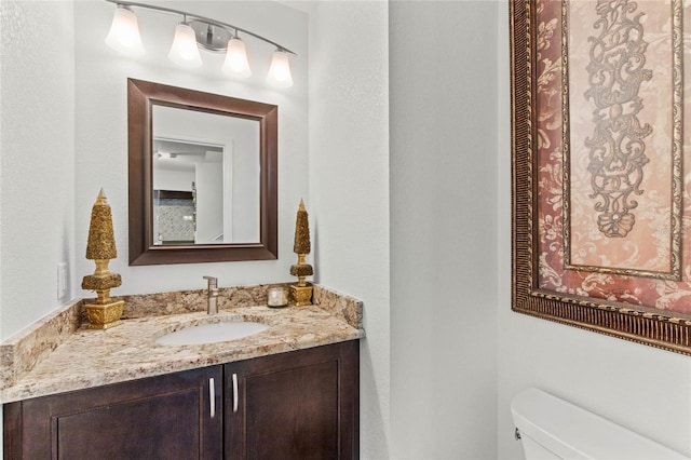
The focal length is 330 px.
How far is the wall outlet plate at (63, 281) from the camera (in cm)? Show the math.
Edges: (62, 262), (62, 299)
Actual size ≈ 13.1 cm
Size in pixels = 299 - 262 = 37 px
Distance = focal length · actual size / size in pixels = 330 · 13.1 / 37 = 116.8 cm
